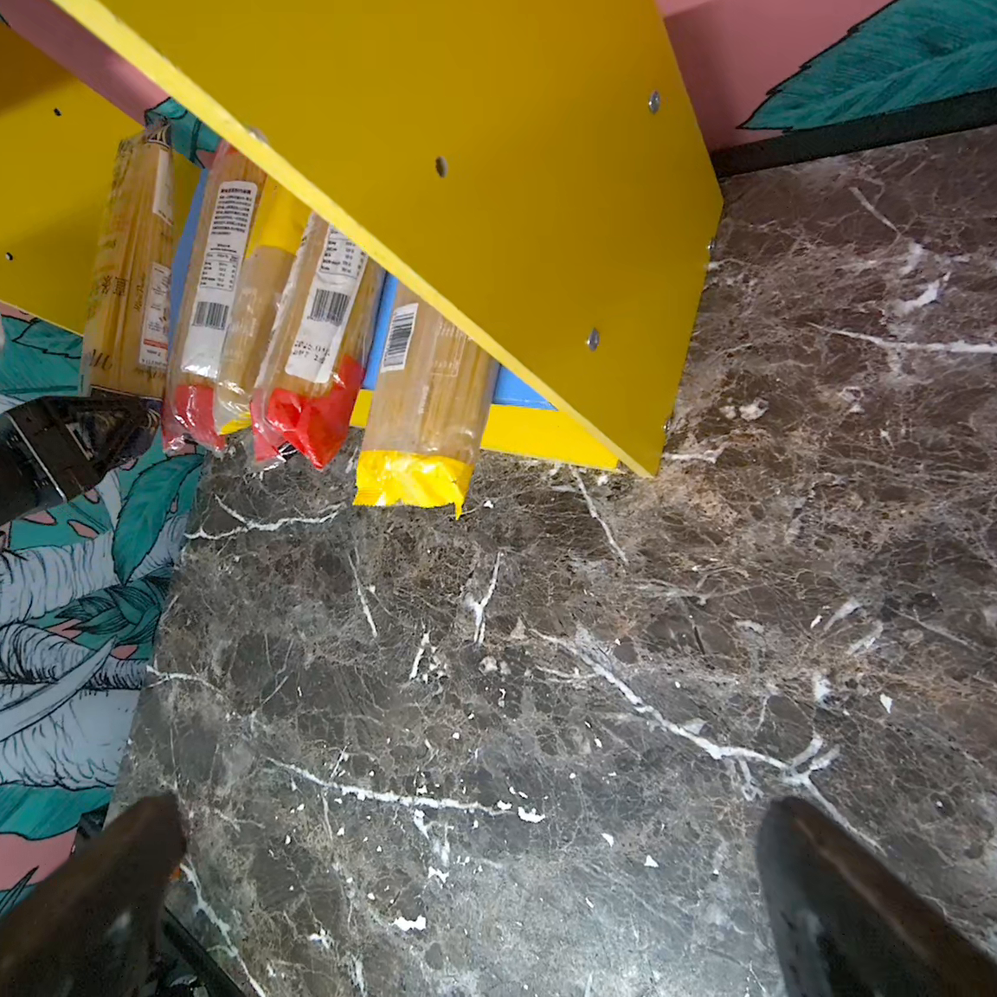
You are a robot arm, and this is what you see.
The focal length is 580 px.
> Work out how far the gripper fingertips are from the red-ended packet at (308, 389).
The fingertips are 12.6 inches from the red-ended packet at (308, 389).
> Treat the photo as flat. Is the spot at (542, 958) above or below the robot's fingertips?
In the photo, the spot at (542, 958) is below the robot's fingertips.
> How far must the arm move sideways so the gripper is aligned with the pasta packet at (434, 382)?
Estimate: 0.7 inches to the left.
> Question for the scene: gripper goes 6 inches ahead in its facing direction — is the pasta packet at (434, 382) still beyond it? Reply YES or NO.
YES
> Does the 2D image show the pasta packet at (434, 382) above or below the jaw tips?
In the 2D image, the pasta packet at (434, 382) is above the jaw tips.
